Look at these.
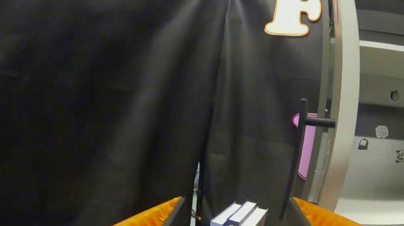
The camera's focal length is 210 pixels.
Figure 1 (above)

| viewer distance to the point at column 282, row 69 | 70.0cm. |
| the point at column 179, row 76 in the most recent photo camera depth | 63.5cm. |
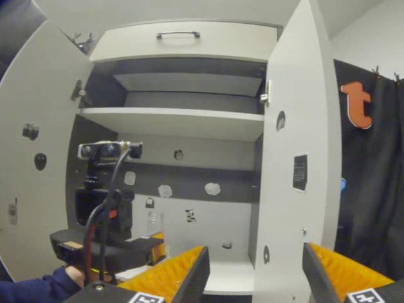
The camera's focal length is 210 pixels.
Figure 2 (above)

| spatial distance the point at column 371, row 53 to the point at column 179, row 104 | 167.0cm. |
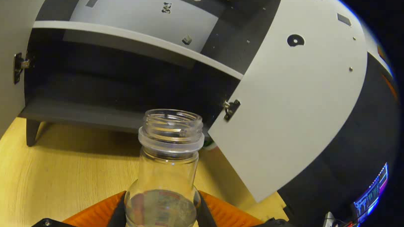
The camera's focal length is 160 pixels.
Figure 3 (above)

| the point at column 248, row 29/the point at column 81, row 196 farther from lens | The point at column 248, row 29. |
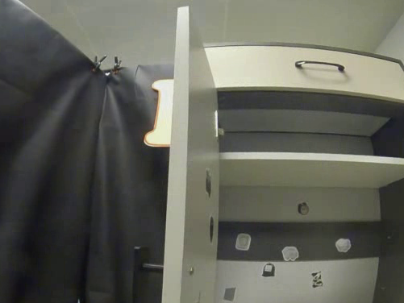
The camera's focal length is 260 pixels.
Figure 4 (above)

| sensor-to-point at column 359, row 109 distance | 53.1cm. |
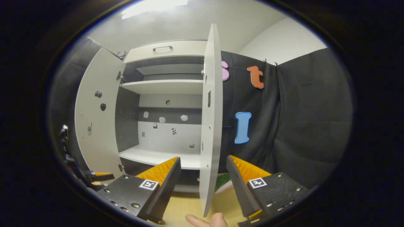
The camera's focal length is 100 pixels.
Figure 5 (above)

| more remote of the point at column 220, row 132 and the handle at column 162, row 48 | The handle at column 162, row 48. |
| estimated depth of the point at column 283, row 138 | 72.6cm. |
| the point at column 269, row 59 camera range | 107.9cm. |
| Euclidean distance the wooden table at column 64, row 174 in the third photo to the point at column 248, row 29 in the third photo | 61.6cm. |
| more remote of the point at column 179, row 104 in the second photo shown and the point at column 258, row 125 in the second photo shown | The point at column 179, row 104 in the second photo shown. |
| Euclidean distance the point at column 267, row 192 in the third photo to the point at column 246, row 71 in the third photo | 29.8cm. |
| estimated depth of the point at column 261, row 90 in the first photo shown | 74.3cm. |
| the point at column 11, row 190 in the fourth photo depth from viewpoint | 46.1cm. |
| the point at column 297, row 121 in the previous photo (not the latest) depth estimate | 64.0cm. |
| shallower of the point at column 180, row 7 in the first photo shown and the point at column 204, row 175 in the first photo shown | The point at column 180, row 7 in the first photo shown. |
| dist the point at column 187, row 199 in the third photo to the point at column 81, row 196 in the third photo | 24.7cm. |
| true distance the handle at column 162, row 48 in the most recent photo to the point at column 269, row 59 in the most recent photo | 154.8cm. |
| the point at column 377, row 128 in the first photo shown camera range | 46.7cm. |
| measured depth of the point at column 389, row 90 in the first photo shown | 44.1cm. |
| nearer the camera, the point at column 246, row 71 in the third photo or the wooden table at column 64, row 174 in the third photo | The wooden table at column 64, row 174 in the third photo. |
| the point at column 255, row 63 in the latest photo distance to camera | 79.3cm. |
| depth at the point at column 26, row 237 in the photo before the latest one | 46.7cm. |
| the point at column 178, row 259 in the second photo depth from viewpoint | 12.1cm. |
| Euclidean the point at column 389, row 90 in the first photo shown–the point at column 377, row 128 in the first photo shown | 14.8cm. |
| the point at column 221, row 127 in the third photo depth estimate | 38.0cm. |
